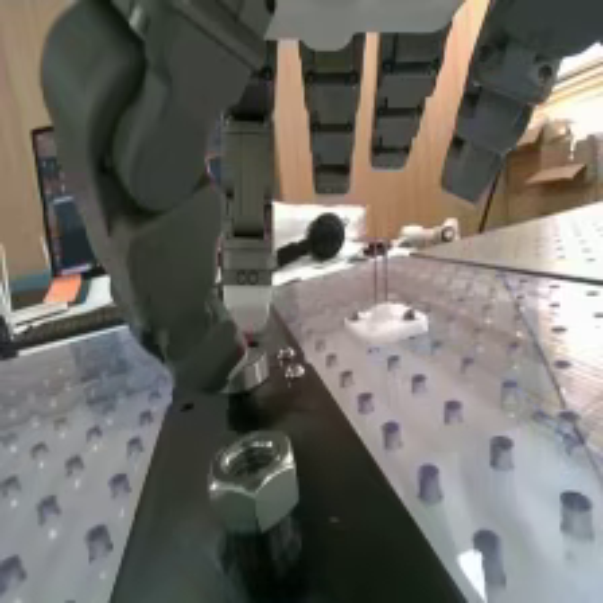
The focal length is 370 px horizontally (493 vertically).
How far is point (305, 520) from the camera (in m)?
0.09
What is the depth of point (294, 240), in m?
1.13
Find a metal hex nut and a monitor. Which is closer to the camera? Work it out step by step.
Metal hex nut: pixel (251, 480), depth ≈ 7.5 cm
Monitor: pixel (71, 249), depth ≈ 97.5 cm
Compare the depths: 7.5 < 97.5
Closer to the camera: metal hex nut
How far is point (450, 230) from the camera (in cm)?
264.1
